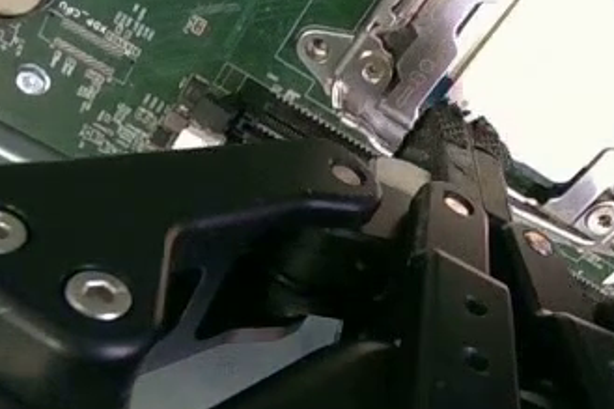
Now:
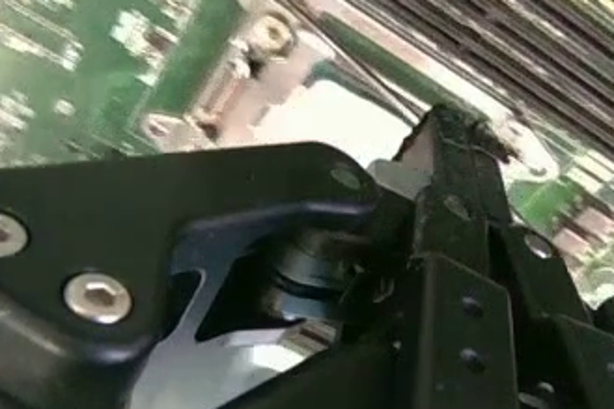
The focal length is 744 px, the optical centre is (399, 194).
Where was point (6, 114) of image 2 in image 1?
[118, 38]
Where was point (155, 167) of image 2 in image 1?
on the gripper
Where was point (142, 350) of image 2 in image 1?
on the gripper
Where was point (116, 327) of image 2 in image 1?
on the gripper
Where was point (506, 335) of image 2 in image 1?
on the gripper
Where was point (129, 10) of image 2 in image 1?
out of view
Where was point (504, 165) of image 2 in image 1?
out of view
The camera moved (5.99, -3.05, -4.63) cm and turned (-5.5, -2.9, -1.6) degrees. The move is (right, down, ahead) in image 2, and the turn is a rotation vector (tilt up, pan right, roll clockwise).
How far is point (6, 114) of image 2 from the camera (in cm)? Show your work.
Match in image 1: (118, 38)
Lens distortion: small
Corrected for the turn = (118, 38) rotated by (5.5, 2.9, 1.6) degrees = (159, -42)
Shift in y = -42 - 114 = -156 px
Pixels from centre = -42 - 194 = -236 px
Depth = (focal length * move down - pixels from centre * move ahead) / shift = (744 * (-3.05) - (-236) * (-4.63)) / (-156) = (-2269.2 - 1092.68) / (-156) = -3361.88 / (-156) = 21.6 cm
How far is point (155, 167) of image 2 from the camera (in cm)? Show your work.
Match in image 1: it moves with the camera, so can't triangulate
Estimated depth ≈ 9.1 cm
